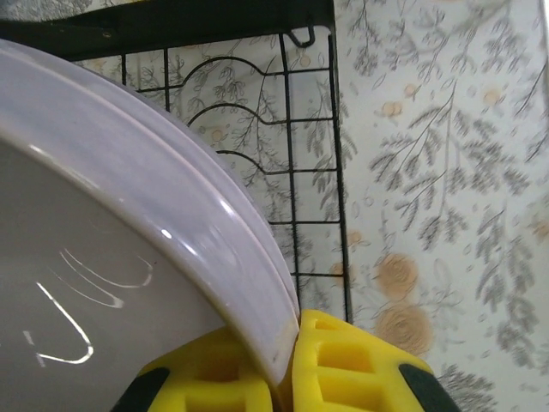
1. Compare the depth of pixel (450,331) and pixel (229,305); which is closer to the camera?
pixel (229,305)
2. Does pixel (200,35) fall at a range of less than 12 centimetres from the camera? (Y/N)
N
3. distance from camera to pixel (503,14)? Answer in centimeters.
23
